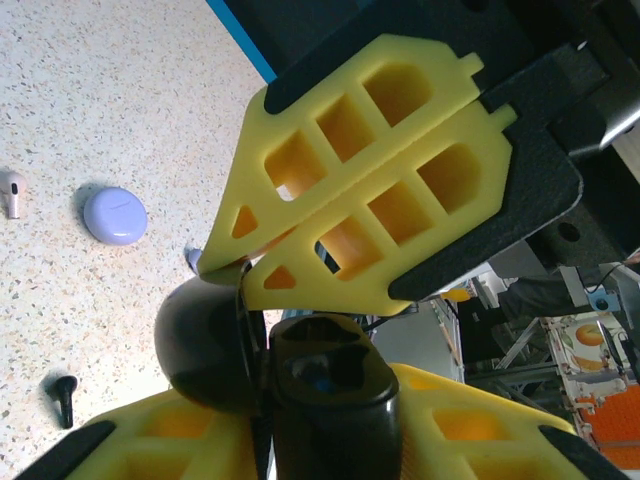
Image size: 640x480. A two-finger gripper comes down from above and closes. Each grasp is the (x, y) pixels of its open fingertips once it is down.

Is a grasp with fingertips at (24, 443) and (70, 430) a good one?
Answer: No

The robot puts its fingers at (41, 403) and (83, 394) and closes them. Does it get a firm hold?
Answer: Yes

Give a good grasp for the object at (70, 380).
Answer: [[30, 406], [89, 399]]

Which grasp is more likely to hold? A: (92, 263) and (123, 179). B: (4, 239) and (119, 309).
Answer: A

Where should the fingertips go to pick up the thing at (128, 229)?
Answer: [[82, 184], [140, 253]]

